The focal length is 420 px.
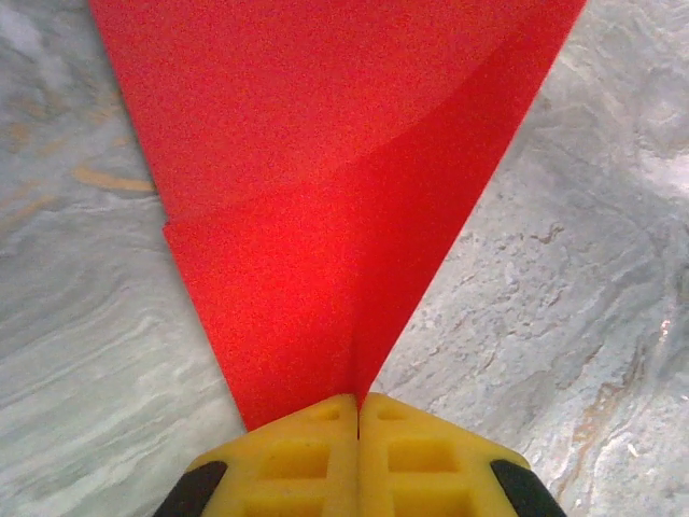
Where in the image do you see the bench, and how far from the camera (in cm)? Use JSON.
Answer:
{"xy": [560, 323], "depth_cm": 14.3}

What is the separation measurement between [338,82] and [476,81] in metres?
0.05

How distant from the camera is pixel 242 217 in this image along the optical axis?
0.313 ft

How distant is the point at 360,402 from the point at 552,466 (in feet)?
0.31

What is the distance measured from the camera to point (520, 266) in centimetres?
13.5

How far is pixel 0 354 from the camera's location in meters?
0.07

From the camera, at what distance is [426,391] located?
117mm

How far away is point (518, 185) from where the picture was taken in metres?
0.14

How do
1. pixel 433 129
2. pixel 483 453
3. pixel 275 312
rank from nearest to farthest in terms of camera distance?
1. pixel 483 453
2. pixel 275 312
3. pixel 433 129

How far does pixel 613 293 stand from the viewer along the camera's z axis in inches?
6.20

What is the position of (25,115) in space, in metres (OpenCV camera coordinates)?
(-0.061, -0.027, 0.078)

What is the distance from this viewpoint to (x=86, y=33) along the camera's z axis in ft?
0.27

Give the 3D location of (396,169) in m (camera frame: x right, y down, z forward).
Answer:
(0.013, -0.024, 0.115)

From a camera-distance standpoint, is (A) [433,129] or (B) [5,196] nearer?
(B) [5,196]

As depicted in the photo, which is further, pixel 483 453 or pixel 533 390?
pixel 533 390

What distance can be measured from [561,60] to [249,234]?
12.9cm

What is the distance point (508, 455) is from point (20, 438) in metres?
0.09

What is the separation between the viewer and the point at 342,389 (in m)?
0.10
